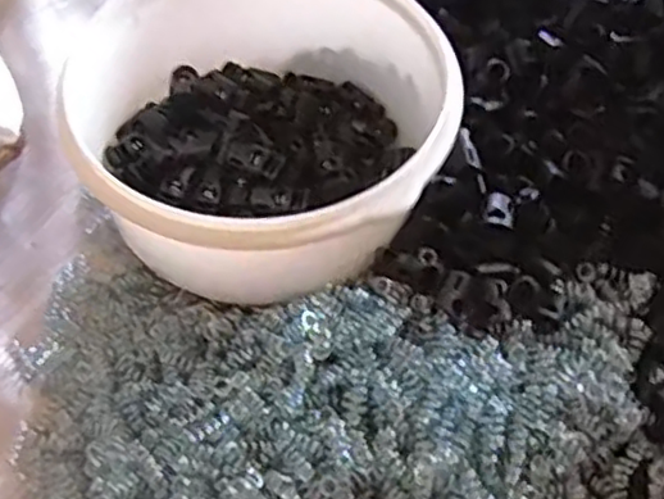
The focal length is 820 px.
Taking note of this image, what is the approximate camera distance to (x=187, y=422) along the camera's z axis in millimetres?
320

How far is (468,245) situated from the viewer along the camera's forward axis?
34.5 cm

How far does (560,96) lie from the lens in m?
0.36

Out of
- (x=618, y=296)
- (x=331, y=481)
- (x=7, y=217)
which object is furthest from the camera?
(x=7, y=217)

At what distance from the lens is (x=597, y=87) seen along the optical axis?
0.35 meters

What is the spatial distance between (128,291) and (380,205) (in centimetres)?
12.8

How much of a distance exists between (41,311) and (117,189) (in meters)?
0.09

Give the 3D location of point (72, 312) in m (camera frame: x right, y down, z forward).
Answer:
(-0.114, 0.027, 0.356)

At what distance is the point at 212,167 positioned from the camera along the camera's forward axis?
373 millimetres

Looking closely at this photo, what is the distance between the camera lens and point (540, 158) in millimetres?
351

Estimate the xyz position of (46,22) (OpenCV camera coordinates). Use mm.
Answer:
(-159, -126, 440)

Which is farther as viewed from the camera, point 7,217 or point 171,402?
point 7,217

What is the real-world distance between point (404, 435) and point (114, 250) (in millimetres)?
160

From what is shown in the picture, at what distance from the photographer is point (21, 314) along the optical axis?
0.36m

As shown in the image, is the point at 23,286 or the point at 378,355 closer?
the point at 378,355

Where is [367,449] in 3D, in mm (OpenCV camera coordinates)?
(13, 73, 310)

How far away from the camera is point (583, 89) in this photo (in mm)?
351

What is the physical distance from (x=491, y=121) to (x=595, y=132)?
4.3cm

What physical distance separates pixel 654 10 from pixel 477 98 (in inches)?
3.26

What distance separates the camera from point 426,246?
0.35 meters

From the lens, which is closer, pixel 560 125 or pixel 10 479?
pixel 10 479

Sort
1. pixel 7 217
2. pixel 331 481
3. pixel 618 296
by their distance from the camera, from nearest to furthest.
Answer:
pixel 331 481
pixel 618 296
pixel 7 217

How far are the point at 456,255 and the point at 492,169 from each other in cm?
4.1
